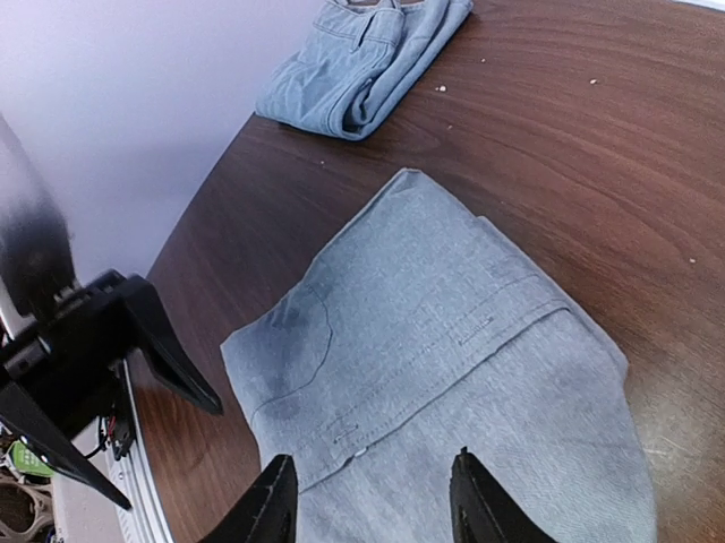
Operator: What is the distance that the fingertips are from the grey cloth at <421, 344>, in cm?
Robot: 10.8 cm.
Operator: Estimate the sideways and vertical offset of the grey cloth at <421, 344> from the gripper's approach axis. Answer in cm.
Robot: Right by 2.6 cm, then down by 2.7 cm.
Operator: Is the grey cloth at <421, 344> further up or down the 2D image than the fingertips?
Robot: Up.
